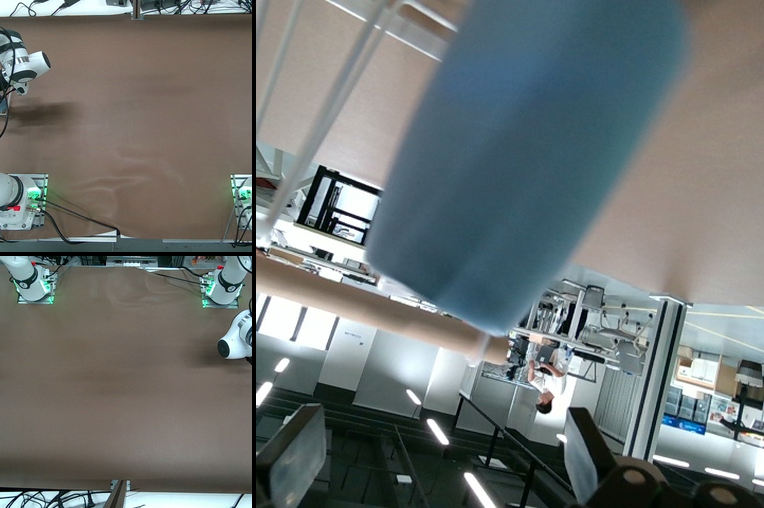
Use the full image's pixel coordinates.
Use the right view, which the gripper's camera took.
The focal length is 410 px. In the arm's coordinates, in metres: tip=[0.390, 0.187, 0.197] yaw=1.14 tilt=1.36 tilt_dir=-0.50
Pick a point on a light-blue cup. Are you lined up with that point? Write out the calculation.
Light-blue cup: pixel (522, 147)
Spot straight below the gripper: (468, 341)
Gap right in the image ≈ -0.002 m
Gap up in the image ≈ 0.045 m
Image right, in the arm's axes = (cos(yaw), sin(yaw)) = (cos(1.14), sin(1.14)) = (0.418, 0.909)
Image up, in the arm's axes = (-sin(yaw), cos(yaw)) = (-0.909, 0.418)
Move = gap right * image right + gap up * image up = -0.002 * (0.418, 0.909) + 0.045 * (-0.909, 0.418) = (-0.042, 0.017) m
New position = tip + move = (0.390, 0.187) + (-0.042, 0.017) = (0.348, 0.204) m
Distance to move = sqrt((-0.042)^2 + 0.017^2) = 0.045 m
Lined up (within 0.02 m)? 0.045 >= 0.02, so no
